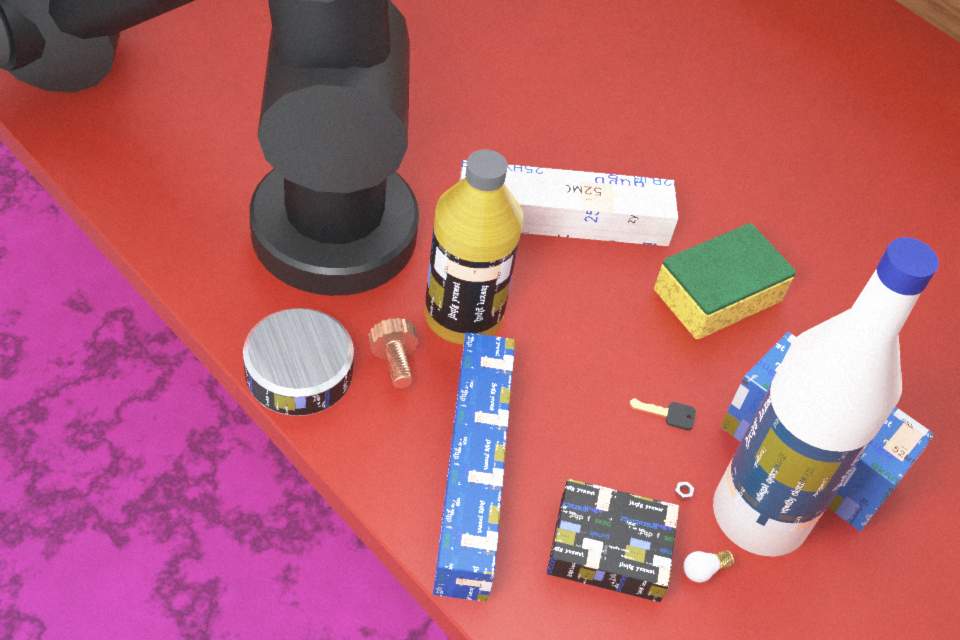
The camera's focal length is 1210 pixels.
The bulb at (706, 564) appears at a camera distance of 87.5 cm.
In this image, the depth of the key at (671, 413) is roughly 97.6 cm.
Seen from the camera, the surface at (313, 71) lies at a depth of 85.7 cm.
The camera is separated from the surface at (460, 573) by 83.0 cm.
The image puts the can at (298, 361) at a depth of 92.9 cm.
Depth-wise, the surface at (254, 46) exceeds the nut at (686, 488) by 26.4 cm.
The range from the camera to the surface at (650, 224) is 107.0 cm.
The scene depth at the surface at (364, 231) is 100.7 cm.
